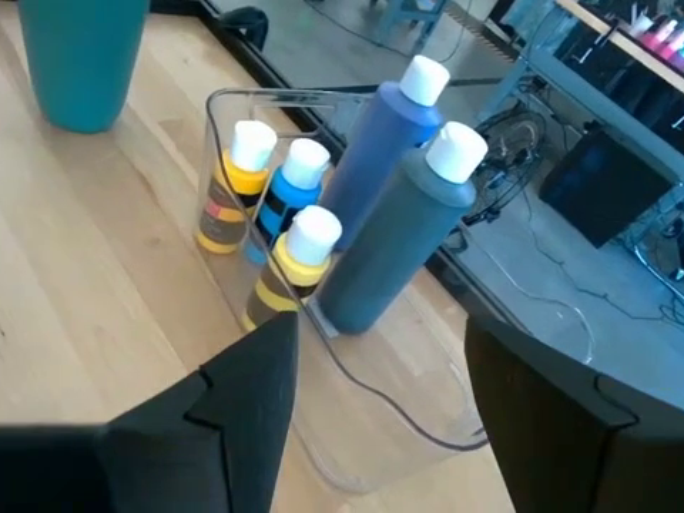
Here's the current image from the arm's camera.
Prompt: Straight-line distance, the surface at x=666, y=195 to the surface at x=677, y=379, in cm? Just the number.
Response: 94.9

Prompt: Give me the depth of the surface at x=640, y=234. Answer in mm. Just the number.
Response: 2625

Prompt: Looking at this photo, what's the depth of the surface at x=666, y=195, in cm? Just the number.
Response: 235.8

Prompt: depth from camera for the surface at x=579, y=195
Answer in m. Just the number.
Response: 2.521

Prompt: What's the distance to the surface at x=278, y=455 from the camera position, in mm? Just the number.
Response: 87

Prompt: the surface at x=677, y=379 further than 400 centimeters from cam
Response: No

